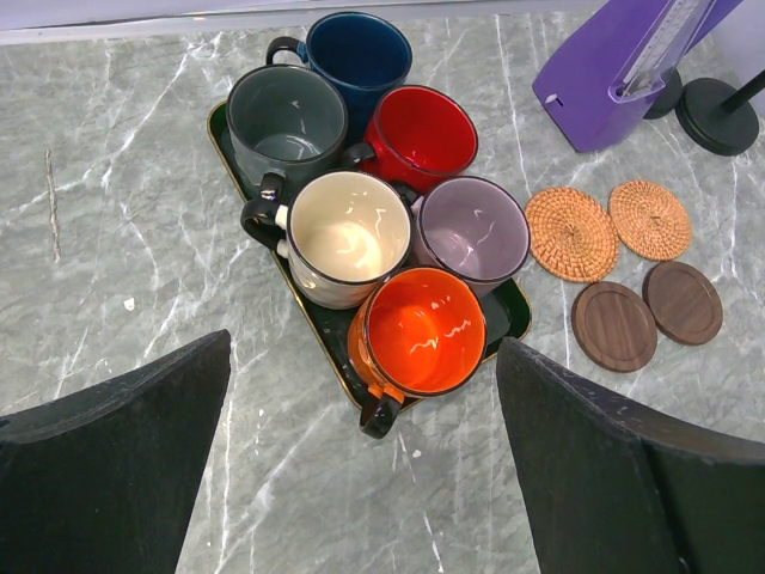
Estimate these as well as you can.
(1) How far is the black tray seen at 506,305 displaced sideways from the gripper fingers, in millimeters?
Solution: Measured left/right from the fingertips, the black tray seen at 506,305 sits 119 millimeters right.
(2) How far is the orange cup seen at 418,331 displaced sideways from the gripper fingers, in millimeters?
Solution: Measured left/right from the fingertips, the orange cup seen at 418,331 sits 36 millimeters right.
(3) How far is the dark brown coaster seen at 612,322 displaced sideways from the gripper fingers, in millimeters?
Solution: Measured left/right from the fingertips, the dark brown coaster seen at 612,322 sits 226 millimeters right.
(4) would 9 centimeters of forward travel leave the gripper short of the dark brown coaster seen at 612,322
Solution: yep
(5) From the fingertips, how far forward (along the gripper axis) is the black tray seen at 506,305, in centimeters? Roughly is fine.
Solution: The forward distance from the fingertips along the tool axis to the black tray seen at 506,305 is 18 centimeters.
